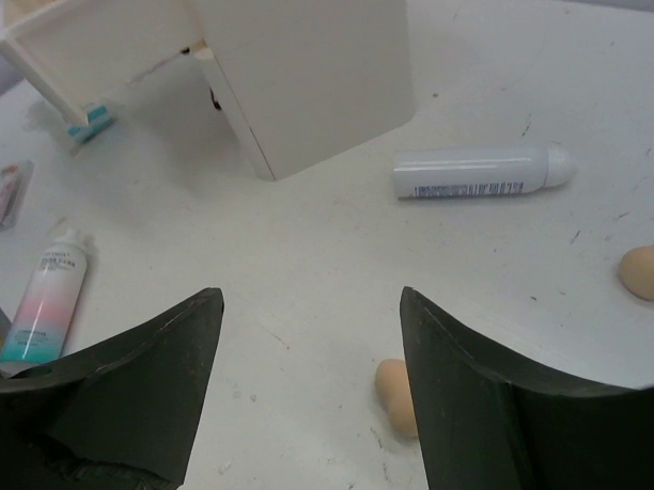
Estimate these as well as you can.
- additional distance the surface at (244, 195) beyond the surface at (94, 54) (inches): 5.8
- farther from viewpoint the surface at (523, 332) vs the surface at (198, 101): surface at (198, 101)
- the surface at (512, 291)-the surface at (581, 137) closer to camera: surface at (512, 291)
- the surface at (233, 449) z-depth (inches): 12.3
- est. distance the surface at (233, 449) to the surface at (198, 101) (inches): 18.2
